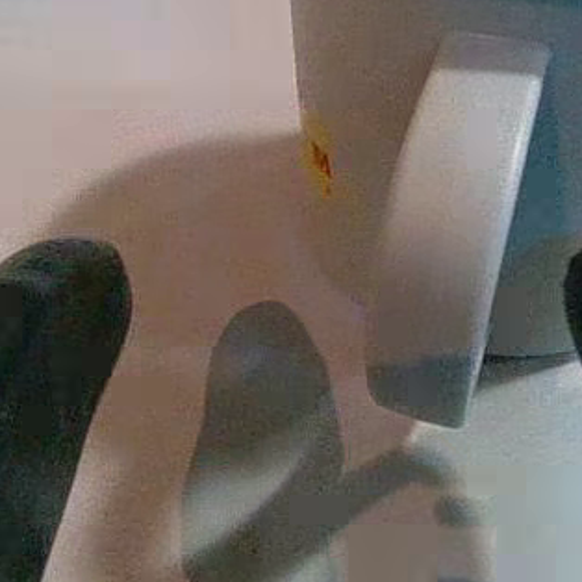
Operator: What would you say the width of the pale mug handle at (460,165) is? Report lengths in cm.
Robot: 1.3 centimetres
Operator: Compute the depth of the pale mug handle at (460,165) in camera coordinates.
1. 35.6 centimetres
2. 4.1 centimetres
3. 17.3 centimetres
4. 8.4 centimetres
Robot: 4
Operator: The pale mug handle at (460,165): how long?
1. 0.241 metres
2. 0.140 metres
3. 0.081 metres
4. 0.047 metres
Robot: 4
